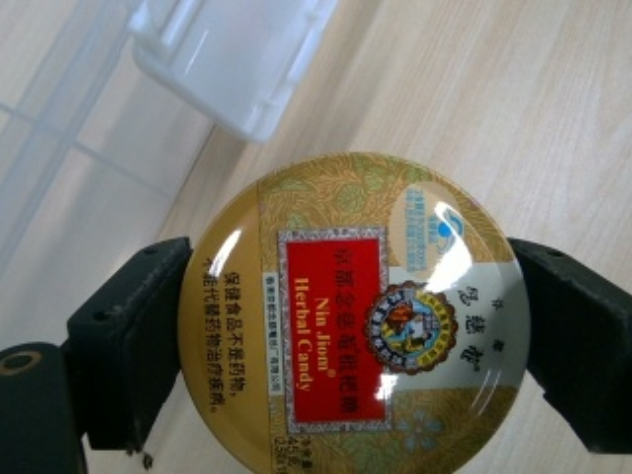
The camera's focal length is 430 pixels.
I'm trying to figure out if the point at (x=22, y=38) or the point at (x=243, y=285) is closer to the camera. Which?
point at (x=243, y=285)
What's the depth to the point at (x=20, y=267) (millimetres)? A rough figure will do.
191
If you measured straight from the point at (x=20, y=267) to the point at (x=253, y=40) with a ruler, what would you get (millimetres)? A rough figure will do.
149
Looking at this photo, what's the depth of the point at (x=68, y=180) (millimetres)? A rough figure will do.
196
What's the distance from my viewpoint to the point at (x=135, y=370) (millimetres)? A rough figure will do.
68
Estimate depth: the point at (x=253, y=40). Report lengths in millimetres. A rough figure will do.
134
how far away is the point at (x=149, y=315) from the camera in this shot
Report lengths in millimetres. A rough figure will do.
73
